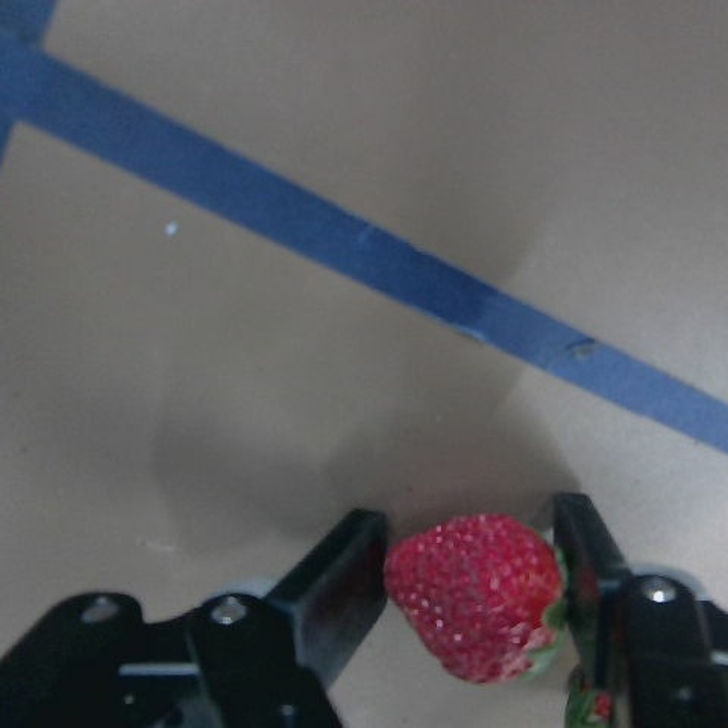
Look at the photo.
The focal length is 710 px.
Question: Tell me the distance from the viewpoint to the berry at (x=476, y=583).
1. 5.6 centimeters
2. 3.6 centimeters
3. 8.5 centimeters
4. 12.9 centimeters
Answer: 4

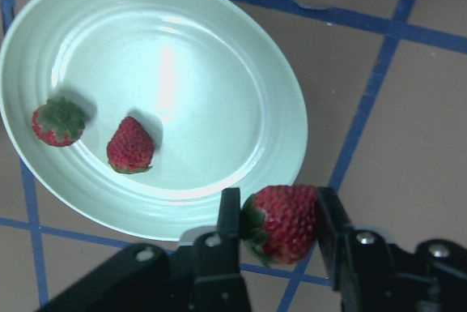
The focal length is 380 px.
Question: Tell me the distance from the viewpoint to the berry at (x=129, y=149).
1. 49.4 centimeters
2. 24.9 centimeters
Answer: 2

